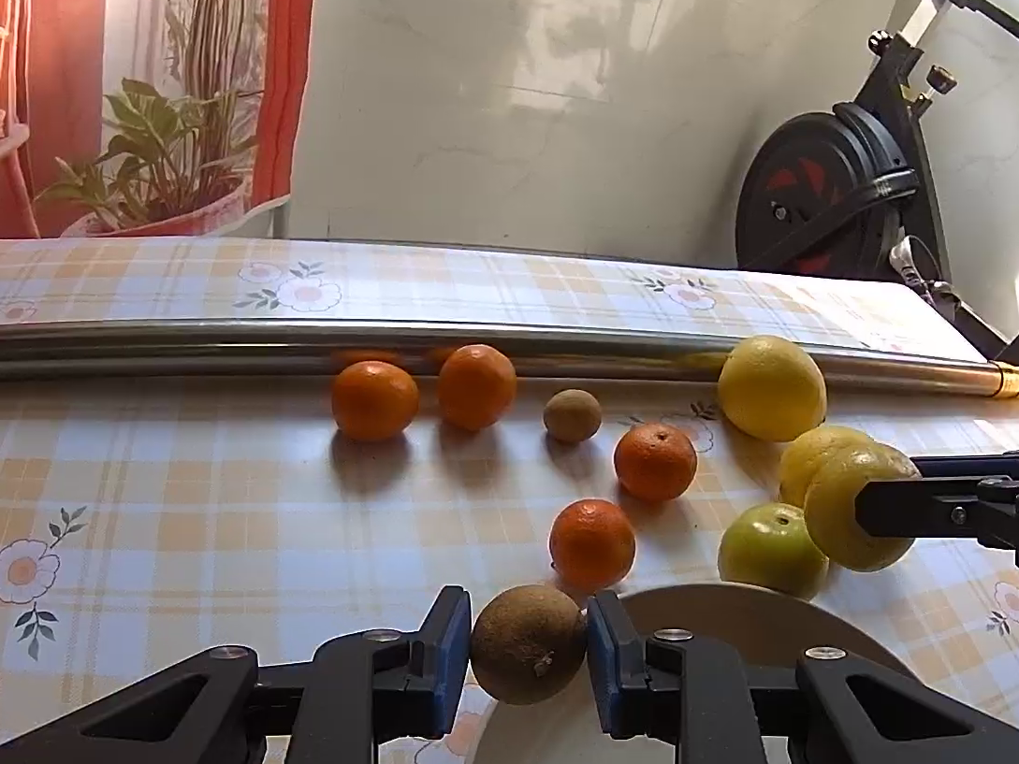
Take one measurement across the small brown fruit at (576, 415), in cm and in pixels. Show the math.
Physical span ≈ 2.8 cm
Edges: (544, 422), (600, 410)
Apparent span = √((600 - 544)² + (422 - 410)²) = 57 px
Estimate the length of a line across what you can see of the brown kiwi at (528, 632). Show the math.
Physical span ≈ 2.5 cm
Edges: (528, 585), (528, 703)
Apparent span = 703 - 585 = 118 px
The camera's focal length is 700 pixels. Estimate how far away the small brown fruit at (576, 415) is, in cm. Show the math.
Depth = focal length × physical span / apparent span = 700 × 2.8 / 57 = 34.4 cm
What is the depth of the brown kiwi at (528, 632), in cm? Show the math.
Depth = focal length × physical span / apparent span = 700 × 2.5 / 118 = 14.8 cm
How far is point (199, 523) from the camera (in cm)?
25.6
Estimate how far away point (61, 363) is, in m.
0.282
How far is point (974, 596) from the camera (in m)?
0.319
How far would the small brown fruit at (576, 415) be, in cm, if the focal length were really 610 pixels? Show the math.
Depth = focal length × physical span / apparent span = 610 × 2.8 / 57 = 30.0 cm
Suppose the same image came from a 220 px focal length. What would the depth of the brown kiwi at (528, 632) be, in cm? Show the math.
Depth = focal length × physical span / apparent span = 220 × 2.5 / 118 = 4.7 cm
